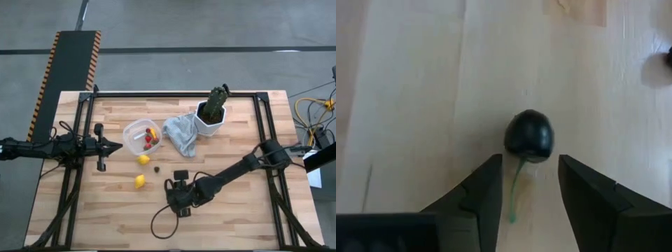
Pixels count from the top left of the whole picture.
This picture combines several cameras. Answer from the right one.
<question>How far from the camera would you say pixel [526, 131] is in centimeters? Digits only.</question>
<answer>10.4</answer>
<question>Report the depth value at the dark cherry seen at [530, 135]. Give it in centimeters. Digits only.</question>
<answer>10.4</answer>
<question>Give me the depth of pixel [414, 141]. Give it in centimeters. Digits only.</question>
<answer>11.2</answer>
